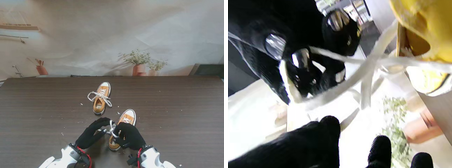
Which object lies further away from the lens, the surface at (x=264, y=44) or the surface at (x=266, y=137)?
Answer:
the surface at (x=266, y=137)
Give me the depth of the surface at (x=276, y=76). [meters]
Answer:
approx. 0.179 meters
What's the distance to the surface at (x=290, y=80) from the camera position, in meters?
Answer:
approx. 0.132 meters
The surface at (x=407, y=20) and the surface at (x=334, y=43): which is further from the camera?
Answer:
the surface at (x=334, y=43)
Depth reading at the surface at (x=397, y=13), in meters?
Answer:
approx. 0.092 meters
